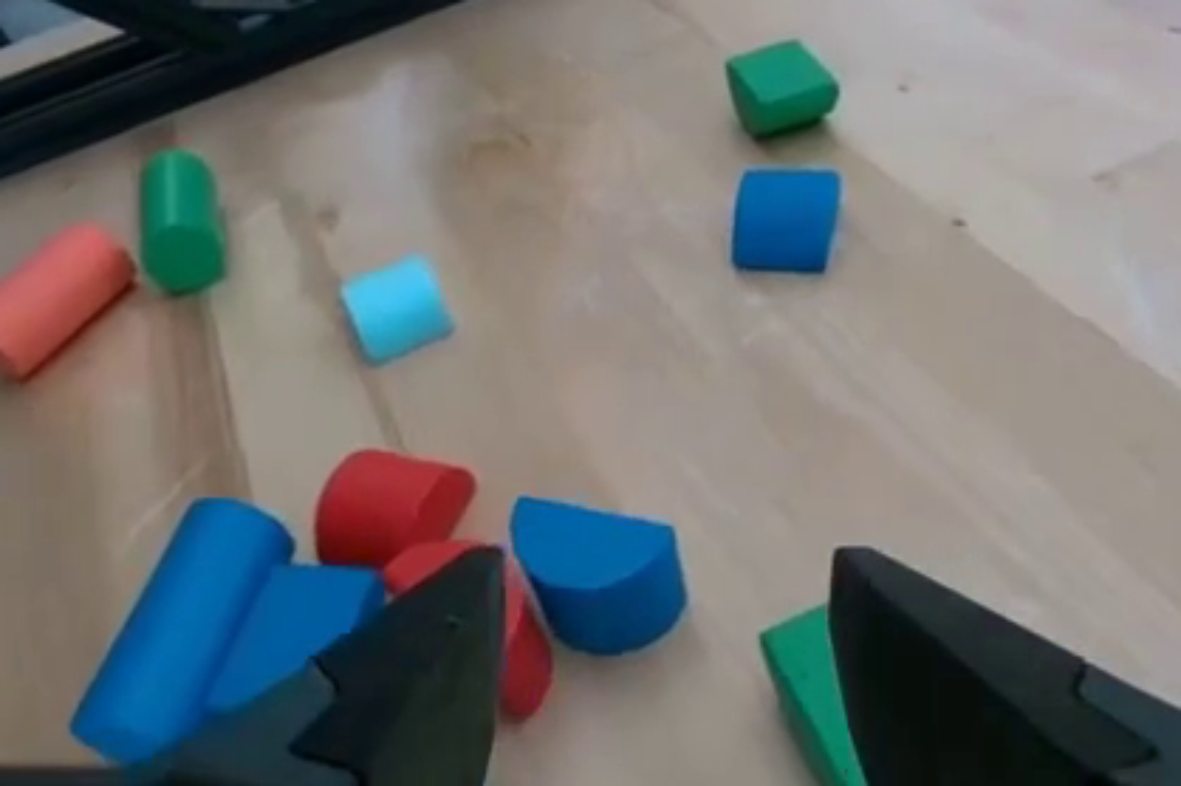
If I put my fingers on the left side of the blue half-round block near <603, 575>, from the camera's view, are they between the blue half-round block near <603, 575> and the green cylinder near <176, 216>?
(A) yes (B) no
Answer: A
When the wrist drifts left in the image from above the blue half-round block near <603, 575>, is it going toward or away from the green cylinder near <176, 216>?
(A) away from (B) toward
Answer: B
Does a band rising from the image's bottom edge touch the green cylinder near <176, 216> before it touches the green block near <803, 702>?
(A) no (B) yes
Answer: A
To crop the green cylinder near <176, 216> out of the photo while keeping the green block near <803, 702>, which edge should you trim from: bottom or top?
(A) bottom (B) top
Answer: B
Which wording, closer to or farther from, turns 'the green cylinder near <176, 216> is ___ the lens than the blue half-round block near <603, 575>' into an incorrect statement?
(A) farther from (B) closer to
Answer: B
If the blue half-round block near <603, 575> were moved to exactly where the green cylinder near <176, 216> is, would it look smaller in the photo?
(A) yes (B) no
Answer: A
